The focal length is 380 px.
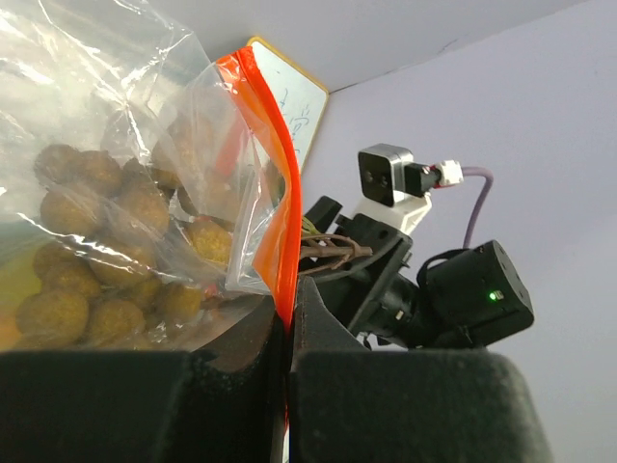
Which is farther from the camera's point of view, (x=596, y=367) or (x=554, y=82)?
(x=554, y=82)

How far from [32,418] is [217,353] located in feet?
0.151

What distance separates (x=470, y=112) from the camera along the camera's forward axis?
0.728m

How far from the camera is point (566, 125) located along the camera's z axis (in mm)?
632

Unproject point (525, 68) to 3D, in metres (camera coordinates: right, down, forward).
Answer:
(0.388, -0.304, 0.678)

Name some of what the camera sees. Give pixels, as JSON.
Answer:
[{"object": "orange zipper strip", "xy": [290, 208]}]

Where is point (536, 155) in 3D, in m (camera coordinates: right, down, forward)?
(0.395, -0.142, 0.659)

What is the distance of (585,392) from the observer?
0.522 m

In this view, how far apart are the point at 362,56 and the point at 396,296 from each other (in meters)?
0.583

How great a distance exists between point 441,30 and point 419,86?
12.0cm

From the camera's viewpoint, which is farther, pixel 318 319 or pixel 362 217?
pixel 362 217

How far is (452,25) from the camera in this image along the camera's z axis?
66.2cm

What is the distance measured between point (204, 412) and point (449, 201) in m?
0.778

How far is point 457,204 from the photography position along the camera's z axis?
2.458 ft

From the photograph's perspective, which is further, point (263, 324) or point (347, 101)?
point (347, 101)

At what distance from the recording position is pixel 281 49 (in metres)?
0.658

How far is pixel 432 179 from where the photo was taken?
27.2cm

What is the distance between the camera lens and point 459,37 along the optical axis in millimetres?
706
